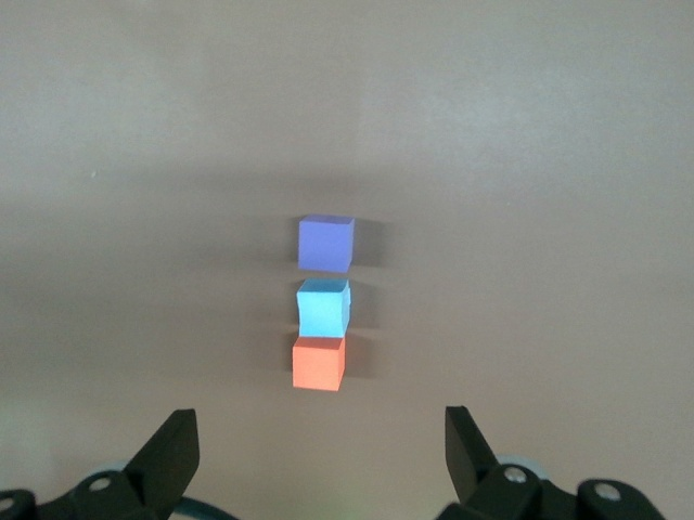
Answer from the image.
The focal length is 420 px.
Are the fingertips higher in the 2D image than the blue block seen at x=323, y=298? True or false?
False
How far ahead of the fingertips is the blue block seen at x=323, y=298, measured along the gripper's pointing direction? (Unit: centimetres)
38.1 cm
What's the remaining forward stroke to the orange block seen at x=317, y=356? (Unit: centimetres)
38.0 cm
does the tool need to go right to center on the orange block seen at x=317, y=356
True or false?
False
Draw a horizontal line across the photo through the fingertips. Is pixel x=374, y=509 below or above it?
Below
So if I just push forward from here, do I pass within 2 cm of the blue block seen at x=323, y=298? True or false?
False
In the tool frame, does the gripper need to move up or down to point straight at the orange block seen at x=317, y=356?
Down
